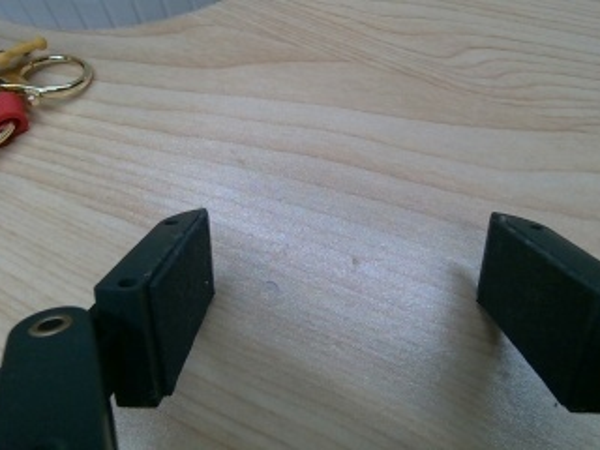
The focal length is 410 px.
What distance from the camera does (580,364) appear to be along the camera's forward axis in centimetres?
6.3

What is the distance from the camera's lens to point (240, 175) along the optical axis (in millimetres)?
121

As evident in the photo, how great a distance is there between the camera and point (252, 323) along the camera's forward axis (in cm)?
10.0

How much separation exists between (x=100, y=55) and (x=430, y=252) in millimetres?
133

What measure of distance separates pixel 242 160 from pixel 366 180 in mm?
38

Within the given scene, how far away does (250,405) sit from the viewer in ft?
0.30

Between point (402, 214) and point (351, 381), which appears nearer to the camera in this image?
point (351, 381)

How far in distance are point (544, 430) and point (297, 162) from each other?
0.09m

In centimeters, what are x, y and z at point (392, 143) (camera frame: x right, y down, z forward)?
(2.9, -2.5, 12.6)

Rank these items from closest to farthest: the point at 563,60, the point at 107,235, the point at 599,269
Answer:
the point at 599,269, the point at 107,235, the point at 563,60

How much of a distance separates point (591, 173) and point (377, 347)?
8.6 cm

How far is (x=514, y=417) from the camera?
89 mm

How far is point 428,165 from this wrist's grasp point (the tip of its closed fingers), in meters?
0.04

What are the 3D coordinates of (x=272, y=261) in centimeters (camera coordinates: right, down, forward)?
(-0.7, 1.0, 10.8)

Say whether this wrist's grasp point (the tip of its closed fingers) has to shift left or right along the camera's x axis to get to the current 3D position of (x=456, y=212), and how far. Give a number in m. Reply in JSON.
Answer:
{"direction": "right", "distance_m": 0.032}

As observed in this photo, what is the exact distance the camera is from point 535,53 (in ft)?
0.48

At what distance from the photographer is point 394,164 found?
12.3 cm

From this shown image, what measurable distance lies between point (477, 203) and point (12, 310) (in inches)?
4.99

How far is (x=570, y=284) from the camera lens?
0.06 metres

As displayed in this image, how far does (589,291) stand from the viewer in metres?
0.06

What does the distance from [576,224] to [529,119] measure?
0.04 m

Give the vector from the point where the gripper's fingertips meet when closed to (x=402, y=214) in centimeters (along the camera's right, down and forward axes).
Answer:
(1.7, -1.1, 0.2)

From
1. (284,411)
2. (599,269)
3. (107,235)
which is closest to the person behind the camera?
(599,269)

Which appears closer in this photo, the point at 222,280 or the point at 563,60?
the point at 222,280

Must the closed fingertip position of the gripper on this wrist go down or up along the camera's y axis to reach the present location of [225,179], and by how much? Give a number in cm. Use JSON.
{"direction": "up", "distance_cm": 2.2}

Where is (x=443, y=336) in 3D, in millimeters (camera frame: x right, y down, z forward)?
(35, 27, 98)
